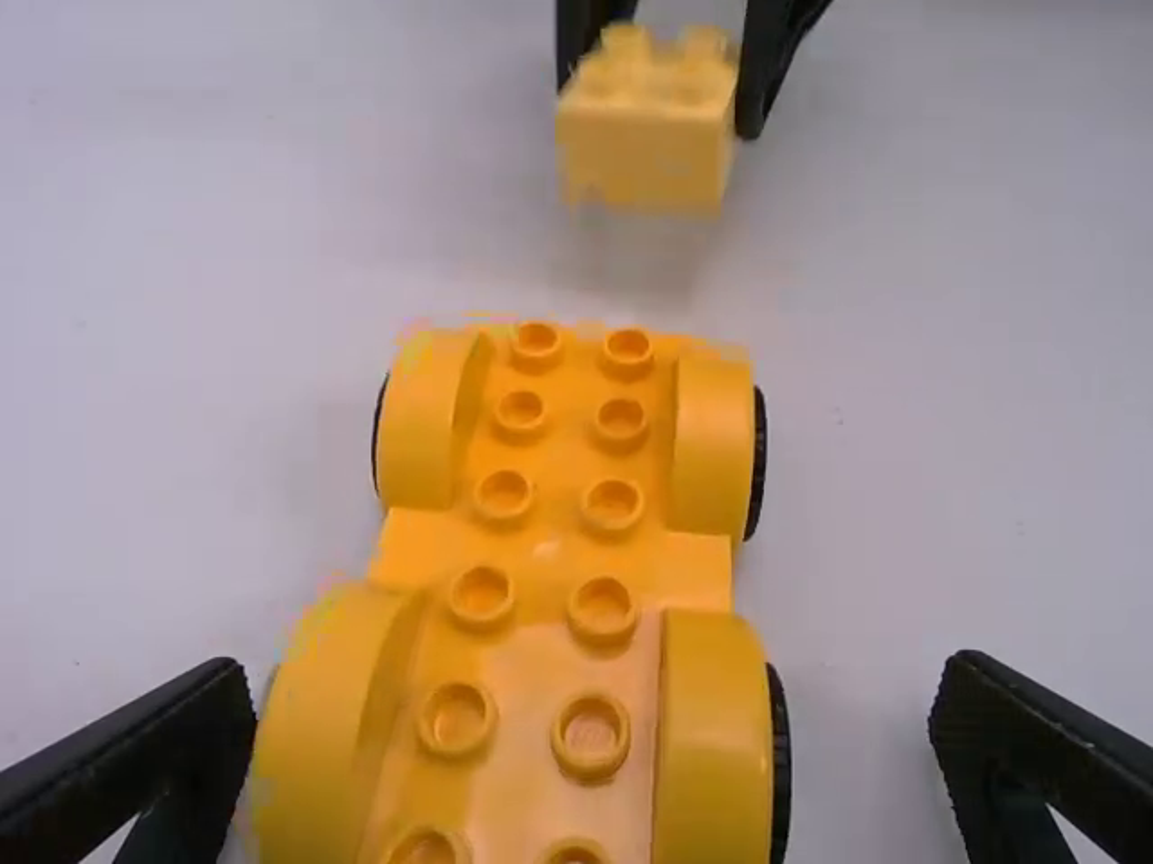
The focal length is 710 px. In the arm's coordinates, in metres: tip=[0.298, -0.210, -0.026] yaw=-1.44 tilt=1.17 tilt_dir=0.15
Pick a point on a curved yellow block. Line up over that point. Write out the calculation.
Curved yellow block: at (714, 738)
Going straight down, the gripper lands at: (595, 693)
Gap right in the picture ≈ 0.014 m
Gap up in the picture ≈ -0.011 m
Picture right, in the arm's axes = (cos(yaw), sin(yaw)) = (cos(-1.44), sin(-1.44)) = (0.130, -0.991)
Picture up, in the arm's axes = (-sin(yaw), cos(yaw)) = (0.991, 0.130)
Move = gap right × picture right + gap up × picture up = 0.014 × (0.130, -0.991) + (-0.011) × (0.991, 0.130) = (-0.009, -0.015) m
Target = tip + move = (0.298, -0.210) + (-0.009, -0.015) = (0.289, -0.225) m
Distance to move = √((-0.009)² + (-0.015)²) = 0.017 m
Already lined up (within 0.02 m)? 0.017 < 0.02, so yes
